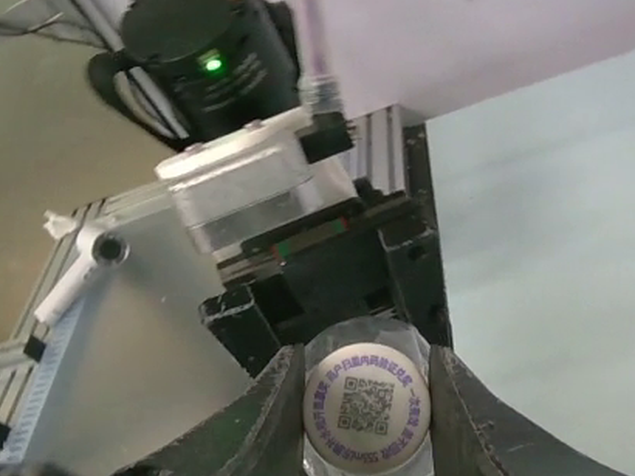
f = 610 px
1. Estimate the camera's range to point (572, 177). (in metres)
Its depth is about 0.608 metres.
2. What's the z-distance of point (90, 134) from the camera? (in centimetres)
102.1 centimetres.
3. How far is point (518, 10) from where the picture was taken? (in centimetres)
Close to 74.2 centimetres.
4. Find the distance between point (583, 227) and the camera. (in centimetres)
55.9 centimetres.
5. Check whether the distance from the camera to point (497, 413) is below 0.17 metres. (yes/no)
Yes.
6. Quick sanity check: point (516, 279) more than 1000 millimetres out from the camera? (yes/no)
No.
